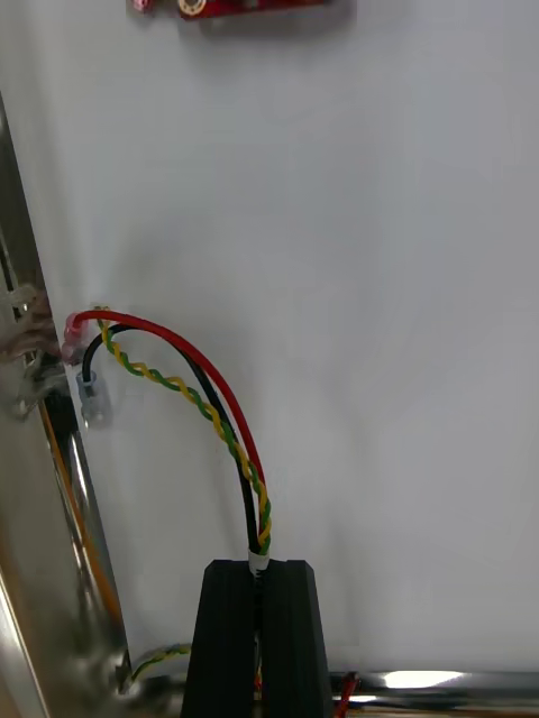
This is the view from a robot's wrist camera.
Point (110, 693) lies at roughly 0.16 m from the camera.
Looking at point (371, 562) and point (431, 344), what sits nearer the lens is point (431, 344).
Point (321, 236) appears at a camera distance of 0.11 m.
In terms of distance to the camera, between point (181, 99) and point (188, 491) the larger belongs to point (188, 491).
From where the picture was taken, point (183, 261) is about 0.11 m away.
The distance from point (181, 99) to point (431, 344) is 0.09 m.
